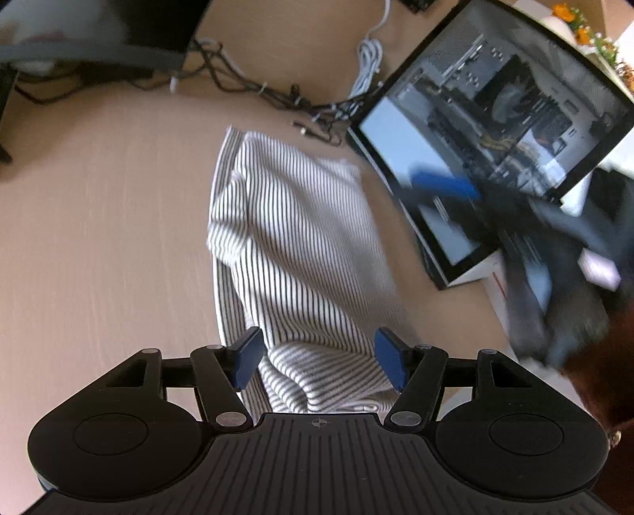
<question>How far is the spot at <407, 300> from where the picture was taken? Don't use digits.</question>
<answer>thirty-seven centimetres</answer>
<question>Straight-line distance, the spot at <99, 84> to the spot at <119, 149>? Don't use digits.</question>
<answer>fifteen centimetres</answer>
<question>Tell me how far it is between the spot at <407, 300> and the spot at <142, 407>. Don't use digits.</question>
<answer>thirty-five centimetres</answer>
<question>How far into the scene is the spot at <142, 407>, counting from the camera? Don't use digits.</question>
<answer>six centimetres</answer>
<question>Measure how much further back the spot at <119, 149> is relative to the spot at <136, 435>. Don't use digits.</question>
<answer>nineteen centimetres</answer>
